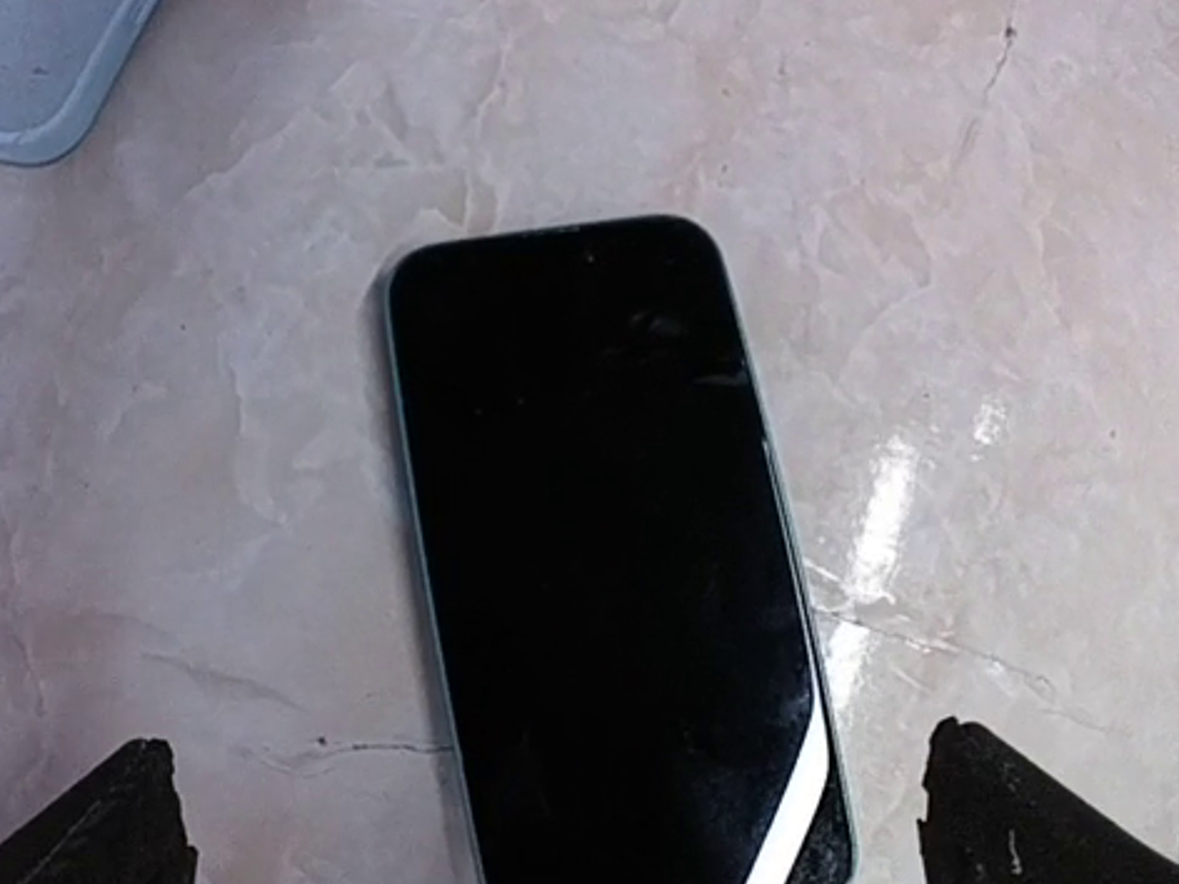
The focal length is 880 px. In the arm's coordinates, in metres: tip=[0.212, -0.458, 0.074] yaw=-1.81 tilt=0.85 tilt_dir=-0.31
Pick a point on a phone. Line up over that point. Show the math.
Phone: at (630, 665)
Spot straight below the gripper: (526, 760)
Error right in the picture ~ 0.020 m
Error up in the picture ~ 0.017 m
Picture right, in the arm's axes = (cos(yaw), sin(yaw)) = (cos(-1.81), sin(-1.81)) = (-0.237, -0.972)
Picture up, in the arm's axes = (-sin(yaw), cos(yaw)) = (0.972, -0.237)
Move = error right * picture right + error up * picture up = 0.020 * (-0.237, -0.972) + 0.017 * (0.972, -0.237) = (0.012, -0.023) m
Target = tip + move = (0.212, -0.458) + (0.012, -0.023) = (0.224, -0.481) m
Distance to move = sqrt(0.012**2 + (-0.023)**2) = 0.026 m
Lined up already (within 0.02 m)? 0.026 >= 0.02, so no
